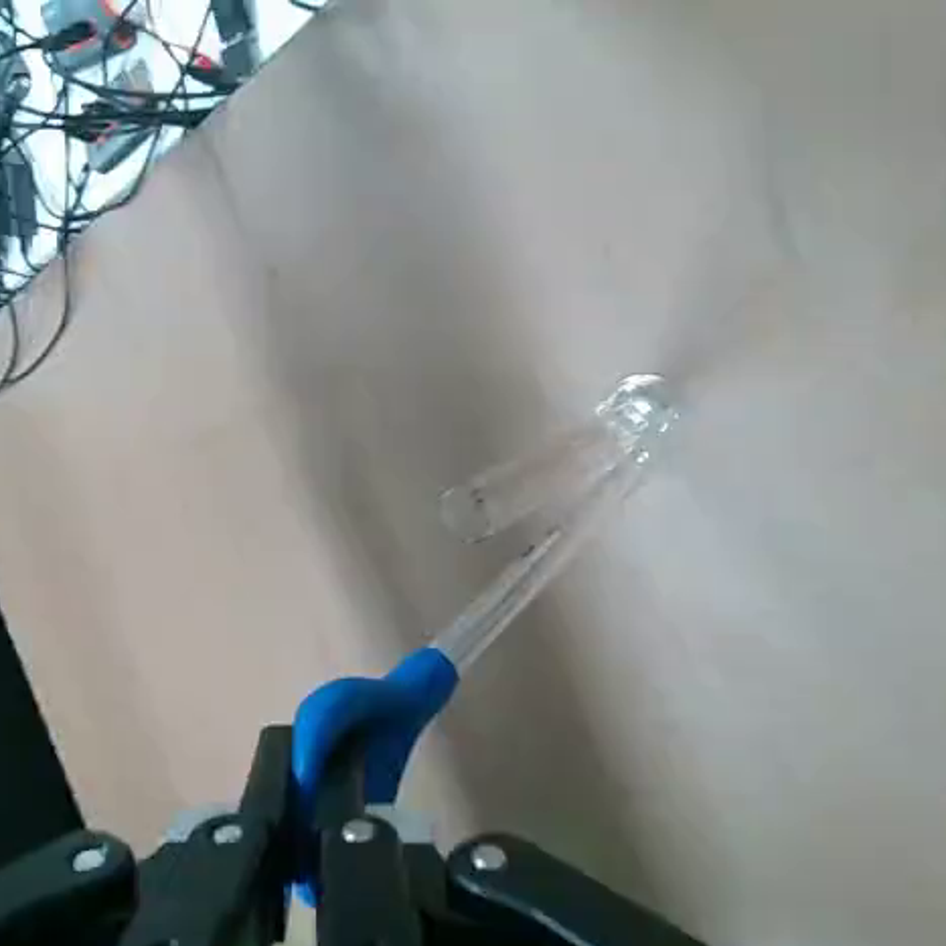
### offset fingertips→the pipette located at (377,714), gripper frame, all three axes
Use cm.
1.2 cm right, 1.0 cm up and 0.0 cm forward

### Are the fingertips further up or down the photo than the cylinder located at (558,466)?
down

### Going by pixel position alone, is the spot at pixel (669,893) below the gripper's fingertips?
yes

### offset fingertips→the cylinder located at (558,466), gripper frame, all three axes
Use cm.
12.2 cm right, 3.3 cm up and 30.2 cm forward

